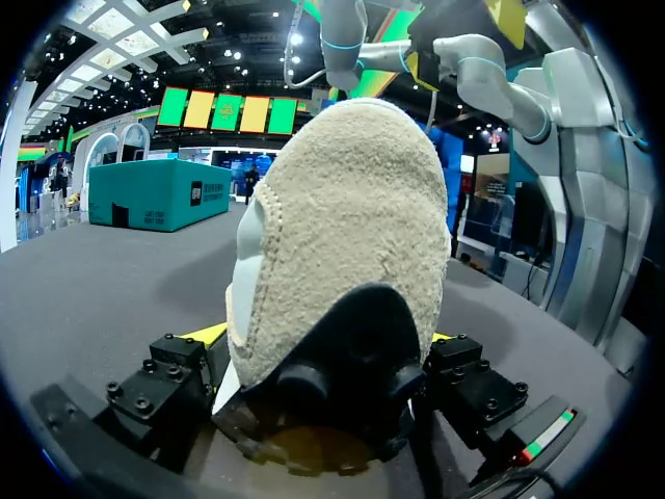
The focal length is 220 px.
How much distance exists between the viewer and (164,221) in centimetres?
33.6

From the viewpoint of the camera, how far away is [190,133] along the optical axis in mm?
4718

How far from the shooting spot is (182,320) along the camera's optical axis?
131 millimetres

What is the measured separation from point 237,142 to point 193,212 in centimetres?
601.6

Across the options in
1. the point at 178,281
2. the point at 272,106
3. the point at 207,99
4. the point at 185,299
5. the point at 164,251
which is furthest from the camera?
the point at 272,106

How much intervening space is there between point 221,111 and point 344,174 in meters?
6.624

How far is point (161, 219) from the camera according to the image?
1.096 feet

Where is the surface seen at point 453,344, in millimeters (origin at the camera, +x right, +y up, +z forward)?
(52, -39, 71)

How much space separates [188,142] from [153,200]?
6.328 m

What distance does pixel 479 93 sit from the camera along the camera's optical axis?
0.285 metres

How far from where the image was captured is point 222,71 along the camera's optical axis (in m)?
4.194

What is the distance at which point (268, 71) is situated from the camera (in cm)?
471.4

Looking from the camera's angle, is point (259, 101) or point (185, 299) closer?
point (185, 299)

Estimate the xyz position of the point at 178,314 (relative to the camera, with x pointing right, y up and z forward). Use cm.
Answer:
(-11.2, -5.2, 13.7)

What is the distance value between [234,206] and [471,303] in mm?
851

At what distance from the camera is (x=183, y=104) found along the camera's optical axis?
4.214 metres

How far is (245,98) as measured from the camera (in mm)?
4885

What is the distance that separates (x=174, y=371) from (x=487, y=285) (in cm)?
40.5

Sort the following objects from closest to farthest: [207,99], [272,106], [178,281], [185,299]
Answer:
[185,299] → [178,281] → [207,99] → [272,106]

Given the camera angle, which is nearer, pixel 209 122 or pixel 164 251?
pixel 164 251

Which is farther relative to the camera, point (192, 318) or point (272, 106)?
point (272, 106)

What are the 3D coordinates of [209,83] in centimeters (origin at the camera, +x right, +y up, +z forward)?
(-324.1, 463.8, 429.4)

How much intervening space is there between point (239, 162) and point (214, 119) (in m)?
1.540
